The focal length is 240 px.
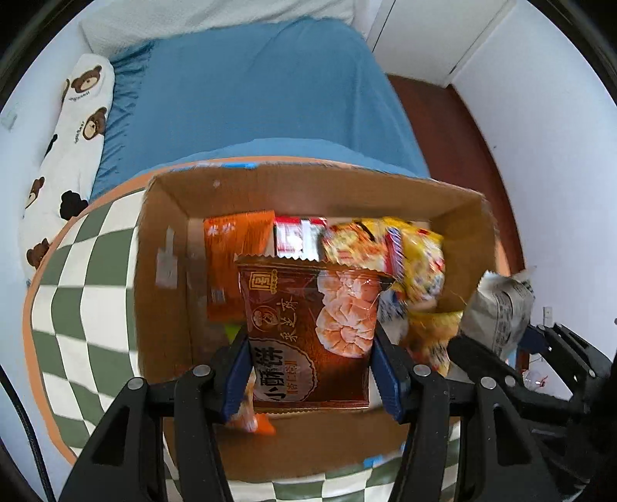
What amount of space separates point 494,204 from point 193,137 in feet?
5.969

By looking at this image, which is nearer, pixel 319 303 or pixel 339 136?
pixel 319 303

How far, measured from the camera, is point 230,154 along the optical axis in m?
0.307

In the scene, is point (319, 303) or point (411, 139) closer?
point (319, 303)

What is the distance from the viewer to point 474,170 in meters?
1.297

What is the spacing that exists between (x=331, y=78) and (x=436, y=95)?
1.349 meters

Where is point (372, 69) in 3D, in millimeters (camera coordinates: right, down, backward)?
(261, -779, -722)

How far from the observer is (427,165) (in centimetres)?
122.4

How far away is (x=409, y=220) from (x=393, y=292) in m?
0.103

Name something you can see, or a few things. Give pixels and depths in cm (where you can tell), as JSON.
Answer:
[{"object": "bear-print pillow", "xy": [69, 128]}, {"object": "green-and-white checked tablecloth", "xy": [85, 293]}, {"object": "open cardboard box", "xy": [162, 309], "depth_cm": 16.4}, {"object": "blue sheet", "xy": [262, 89], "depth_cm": 64.4}, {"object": "brown shrimp-cracker packet", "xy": [308, 331], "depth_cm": 9.1}]

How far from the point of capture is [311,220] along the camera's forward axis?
25.8cm

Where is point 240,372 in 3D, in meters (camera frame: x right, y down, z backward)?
(-0.025, 0.042, -0.080)

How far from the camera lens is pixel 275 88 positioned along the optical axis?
0.650 m

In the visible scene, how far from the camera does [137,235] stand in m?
0.131

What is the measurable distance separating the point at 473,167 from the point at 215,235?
176.9cm

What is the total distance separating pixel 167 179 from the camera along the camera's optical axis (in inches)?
5.77

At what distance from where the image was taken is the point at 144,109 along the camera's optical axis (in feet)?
1.897

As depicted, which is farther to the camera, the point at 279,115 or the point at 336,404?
the point at 279,115
